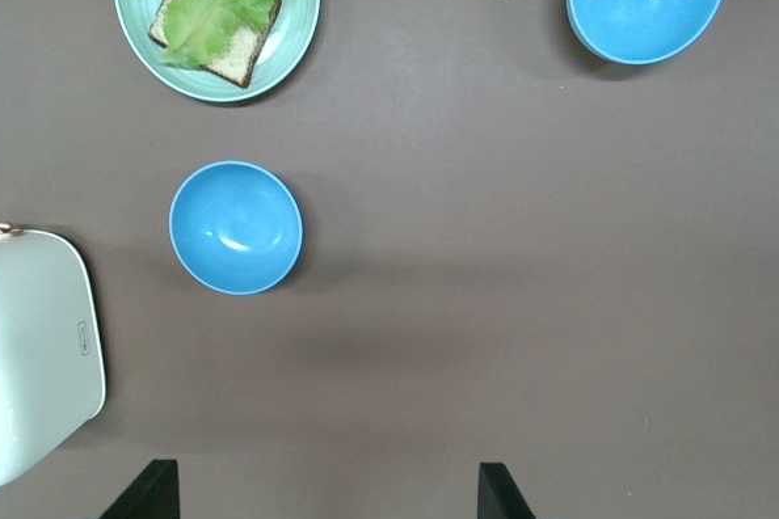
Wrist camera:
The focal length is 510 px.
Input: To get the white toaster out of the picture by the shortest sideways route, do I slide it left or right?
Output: left
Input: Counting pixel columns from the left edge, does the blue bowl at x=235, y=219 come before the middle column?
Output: yes
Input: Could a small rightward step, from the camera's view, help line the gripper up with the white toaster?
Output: no
